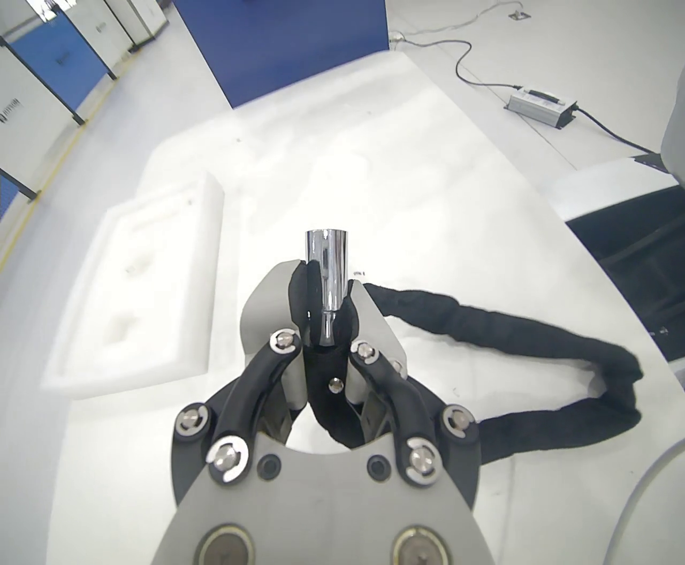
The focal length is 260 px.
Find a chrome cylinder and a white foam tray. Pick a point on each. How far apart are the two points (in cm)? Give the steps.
Chrome cylinder: pixel (327, 246), depth ≈ 11.1 cm
White foam tray: pixel (136, 318), depth ≈ 29.1 cm
Offset across the image ≈ 22.9 cm
Depth offset = 29.1 − 11.1 = 18.0 cm
Distance = √(offset across the image² + depth offset²) = √(22.9² + 18.0²) = 29.1 cm
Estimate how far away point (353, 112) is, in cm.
43.3
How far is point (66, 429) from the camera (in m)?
0.27
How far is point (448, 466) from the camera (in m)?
0.06
